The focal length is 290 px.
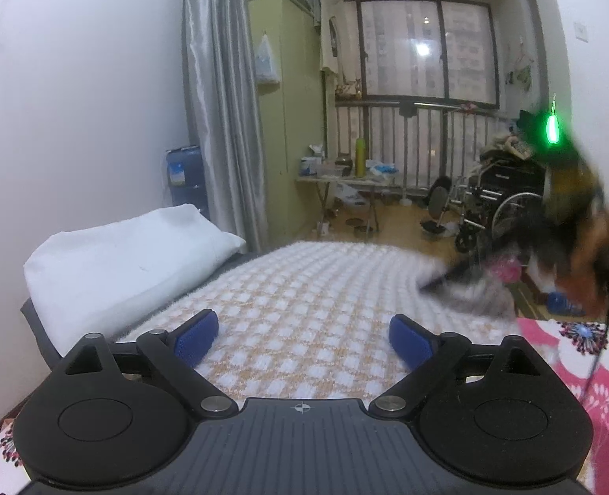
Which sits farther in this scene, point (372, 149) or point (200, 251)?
point (372, 149)

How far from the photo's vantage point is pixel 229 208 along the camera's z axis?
4.232 ft

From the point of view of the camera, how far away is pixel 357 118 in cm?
261.3

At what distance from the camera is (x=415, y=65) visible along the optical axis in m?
2.232

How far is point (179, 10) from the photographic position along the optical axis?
3.290ft

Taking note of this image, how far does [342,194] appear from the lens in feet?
8.144

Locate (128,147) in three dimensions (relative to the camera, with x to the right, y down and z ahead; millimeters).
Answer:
(-705, -402, 997)

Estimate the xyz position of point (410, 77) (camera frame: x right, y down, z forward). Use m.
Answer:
(0.975, -1.560, 2.295)

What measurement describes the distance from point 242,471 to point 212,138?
1.272 metres

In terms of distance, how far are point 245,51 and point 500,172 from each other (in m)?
1.466

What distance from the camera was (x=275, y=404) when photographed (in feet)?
0.201

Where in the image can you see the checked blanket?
(303,289)

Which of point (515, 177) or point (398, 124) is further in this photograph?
point (398, 124)

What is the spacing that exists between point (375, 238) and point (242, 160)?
3.488 ft

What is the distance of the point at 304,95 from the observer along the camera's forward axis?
1.707 metres

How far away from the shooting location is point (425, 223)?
6.062 ft

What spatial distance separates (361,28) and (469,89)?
3.825ft

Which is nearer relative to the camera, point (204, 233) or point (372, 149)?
point (204, 233)
